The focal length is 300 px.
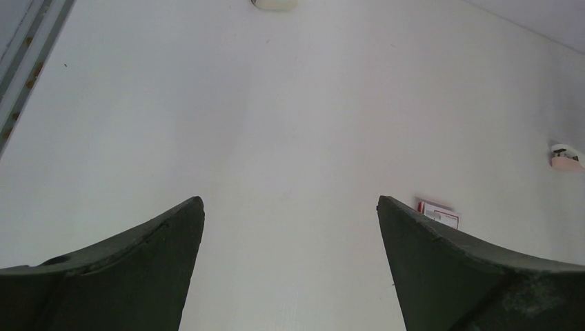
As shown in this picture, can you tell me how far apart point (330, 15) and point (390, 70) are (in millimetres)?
132

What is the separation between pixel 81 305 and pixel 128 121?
329 mm

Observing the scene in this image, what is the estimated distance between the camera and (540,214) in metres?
0.515

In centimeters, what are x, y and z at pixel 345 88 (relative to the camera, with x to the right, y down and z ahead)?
(7.7, -12.0, 45.0)

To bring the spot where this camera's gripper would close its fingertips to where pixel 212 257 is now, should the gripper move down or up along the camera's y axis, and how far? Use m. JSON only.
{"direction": "down", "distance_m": 0.084}

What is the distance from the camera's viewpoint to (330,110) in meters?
0.433

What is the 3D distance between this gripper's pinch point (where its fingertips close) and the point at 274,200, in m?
0.229

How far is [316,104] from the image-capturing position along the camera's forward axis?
42.8 centimetres

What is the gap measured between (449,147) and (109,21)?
0.521 meters

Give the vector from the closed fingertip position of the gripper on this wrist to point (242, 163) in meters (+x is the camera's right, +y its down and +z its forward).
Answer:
(-0.064, -0.024, 0.225)

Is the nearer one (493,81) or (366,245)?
(366,245)

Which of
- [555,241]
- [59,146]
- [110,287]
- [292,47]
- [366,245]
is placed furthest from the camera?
[555,241]

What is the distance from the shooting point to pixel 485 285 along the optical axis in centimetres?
6.7

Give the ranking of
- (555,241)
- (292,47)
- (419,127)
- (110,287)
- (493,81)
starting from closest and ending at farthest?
(110,287)
(292,47)
(419,127)
(555,241)
(493,81)

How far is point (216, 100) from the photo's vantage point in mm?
383

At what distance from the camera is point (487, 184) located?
1.617 ft

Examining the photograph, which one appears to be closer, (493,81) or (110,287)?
(110,287)

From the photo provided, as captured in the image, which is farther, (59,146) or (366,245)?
(366,245)

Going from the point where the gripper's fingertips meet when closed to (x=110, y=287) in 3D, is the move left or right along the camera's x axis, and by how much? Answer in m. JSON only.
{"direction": "left", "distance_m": 0.044}

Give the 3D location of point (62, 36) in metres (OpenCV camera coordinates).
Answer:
(-0.273, -0.155, 0.345)

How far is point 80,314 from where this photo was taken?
2.48 inches

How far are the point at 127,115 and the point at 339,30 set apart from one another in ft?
1.099

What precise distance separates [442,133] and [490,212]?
150 mm

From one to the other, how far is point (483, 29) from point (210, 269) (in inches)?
26.16

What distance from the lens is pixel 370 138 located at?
0.443 m

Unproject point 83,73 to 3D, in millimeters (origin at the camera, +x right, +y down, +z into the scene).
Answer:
(-246, -110, 342)

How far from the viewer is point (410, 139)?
465 mm
